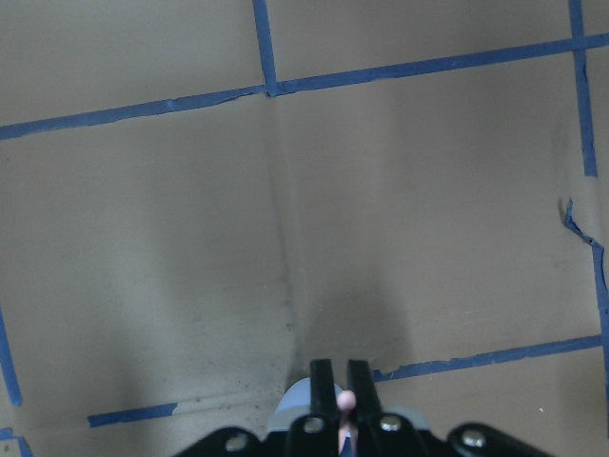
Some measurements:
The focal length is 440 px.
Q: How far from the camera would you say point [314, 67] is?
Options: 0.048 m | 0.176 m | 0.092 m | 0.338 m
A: 0.338 m
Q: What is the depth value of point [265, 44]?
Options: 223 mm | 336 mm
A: 336 mm
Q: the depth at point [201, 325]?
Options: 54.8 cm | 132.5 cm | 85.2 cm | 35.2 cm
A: 35.2 cm
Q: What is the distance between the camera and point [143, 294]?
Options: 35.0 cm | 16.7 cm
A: 35.0 cm
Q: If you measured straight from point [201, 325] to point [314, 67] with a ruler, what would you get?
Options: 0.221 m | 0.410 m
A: 0.221 m
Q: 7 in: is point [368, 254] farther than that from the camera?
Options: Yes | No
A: Yes
